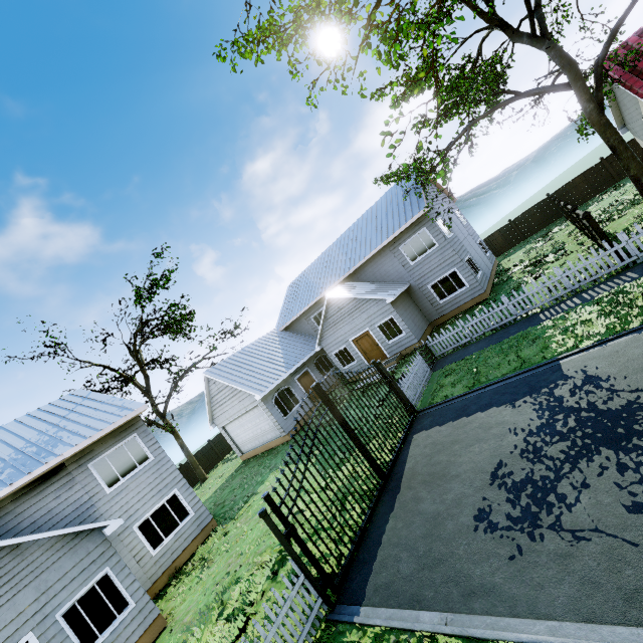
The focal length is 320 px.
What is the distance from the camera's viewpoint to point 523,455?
6766 millimetres

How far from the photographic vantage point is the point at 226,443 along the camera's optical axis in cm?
3061

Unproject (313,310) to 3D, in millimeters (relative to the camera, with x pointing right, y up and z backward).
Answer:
(-591, 827, -25203)

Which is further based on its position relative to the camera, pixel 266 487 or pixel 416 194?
pixel 416 194

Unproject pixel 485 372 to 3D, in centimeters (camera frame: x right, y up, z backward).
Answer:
(565, -175, -1106)

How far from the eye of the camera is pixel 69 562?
29.5 ft

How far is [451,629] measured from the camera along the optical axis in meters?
4.71

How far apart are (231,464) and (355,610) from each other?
2089 cm

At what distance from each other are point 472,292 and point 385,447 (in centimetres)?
1207

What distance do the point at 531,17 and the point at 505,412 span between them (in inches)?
558

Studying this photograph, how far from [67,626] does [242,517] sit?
603cm

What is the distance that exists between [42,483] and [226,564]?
725 centimetres

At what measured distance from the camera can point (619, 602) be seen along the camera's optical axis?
151 inches

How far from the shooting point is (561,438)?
6.52 m

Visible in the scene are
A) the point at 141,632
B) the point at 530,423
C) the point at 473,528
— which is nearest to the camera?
the point at 473,528

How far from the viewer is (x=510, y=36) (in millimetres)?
12891

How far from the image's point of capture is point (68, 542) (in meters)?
9.17

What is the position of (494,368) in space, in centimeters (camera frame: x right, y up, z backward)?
(594, -160, -1102)

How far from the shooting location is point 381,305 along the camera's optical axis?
18.9 m

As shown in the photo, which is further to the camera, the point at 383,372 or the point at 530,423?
the point at 383,372

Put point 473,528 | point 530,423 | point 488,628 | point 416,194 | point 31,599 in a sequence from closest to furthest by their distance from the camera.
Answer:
1. point 488,628
2. point 473,528
3. point 530,423
4. point 31,599
5. point 416,194

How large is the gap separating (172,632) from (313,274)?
22368mm

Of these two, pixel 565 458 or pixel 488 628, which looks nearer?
pixel 488 628
